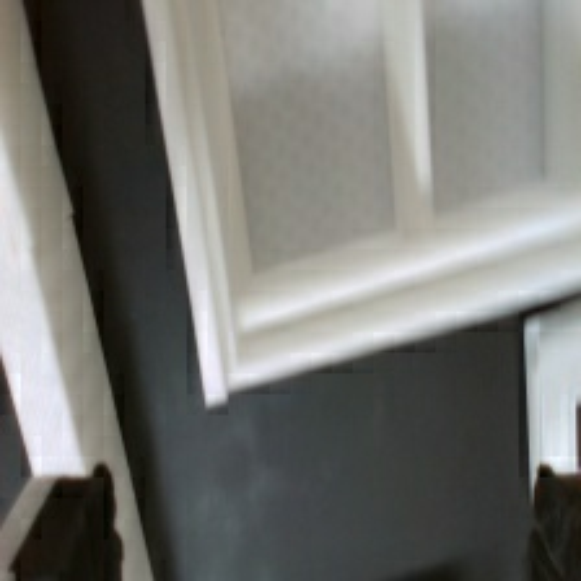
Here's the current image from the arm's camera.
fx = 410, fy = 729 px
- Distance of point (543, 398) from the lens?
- It's about 17.5 centimetres away.
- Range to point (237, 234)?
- It's roughly 16.5 centimetres from the lens.
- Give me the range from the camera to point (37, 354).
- Looks like 15.2 centimetres.
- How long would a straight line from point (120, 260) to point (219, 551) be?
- Approximately 9.1 centimetres.
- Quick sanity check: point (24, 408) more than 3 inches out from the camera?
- yes
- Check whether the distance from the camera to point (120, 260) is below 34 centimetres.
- yes
